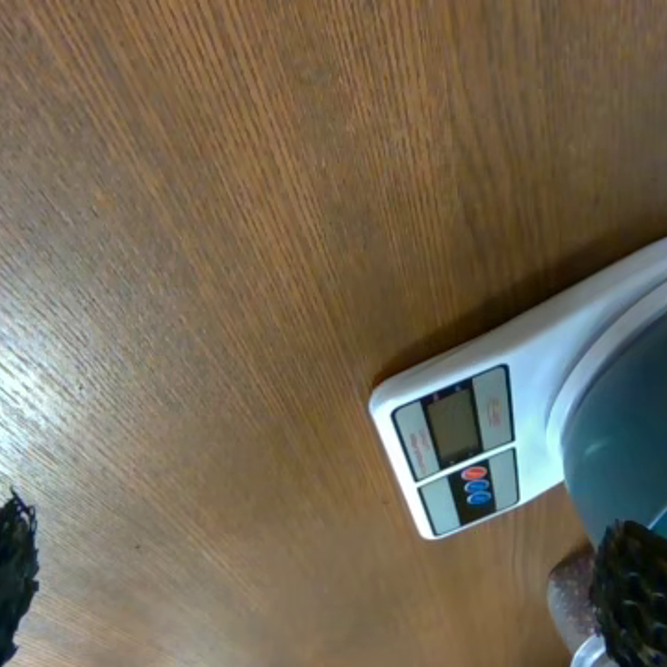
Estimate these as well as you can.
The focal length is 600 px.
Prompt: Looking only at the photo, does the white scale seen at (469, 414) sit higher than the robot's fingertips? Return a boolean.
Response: true

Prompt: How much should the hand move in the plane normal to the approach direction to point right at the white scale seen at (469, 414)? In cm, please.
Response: right: 6.8 / down: 8.6

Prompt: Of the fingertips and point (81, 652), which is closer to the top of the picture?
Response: the fingertips

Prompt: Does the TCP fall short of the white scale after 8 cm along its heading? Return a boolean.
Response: true

